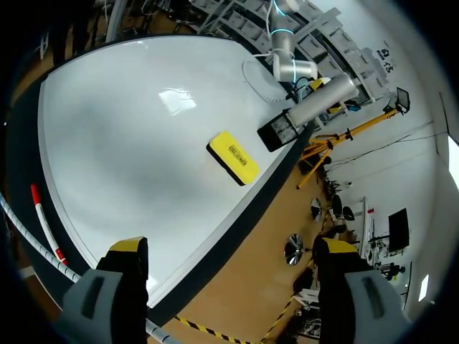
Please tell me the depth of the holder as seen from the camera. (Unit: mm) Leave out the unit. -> 359
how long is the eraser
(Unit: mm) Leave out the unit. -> 112
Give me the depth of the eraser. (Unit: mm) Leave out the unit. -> 280
